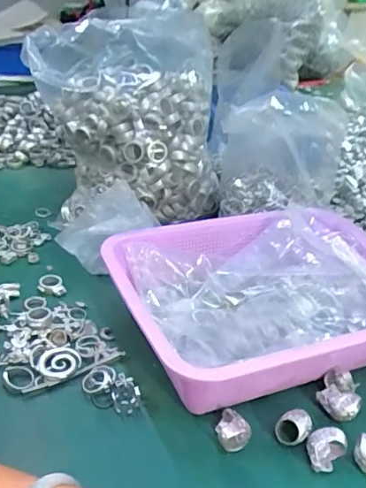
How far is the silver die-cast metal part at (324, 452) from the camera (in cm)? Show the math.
Edge pixels: (326, 426), (326, 473)
Real span ≈ 3.7 cm
Apparent span = 473 - 426 = 47 px
Focal length ≈ 490 px
Depth = focal length · real span / apparent span = 490 · 3.7 / 47 = 38.6 cm
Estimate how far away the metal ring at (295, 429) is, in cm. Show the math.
Edge pixels: (274, 427), (312, 427)
Real span ≈ 3.2 cm
Apparent span = 312 - 274 = 38 px
Depth = focal length · real span / apparent span = 490 · 3.2 / 38 = 41.3 cm
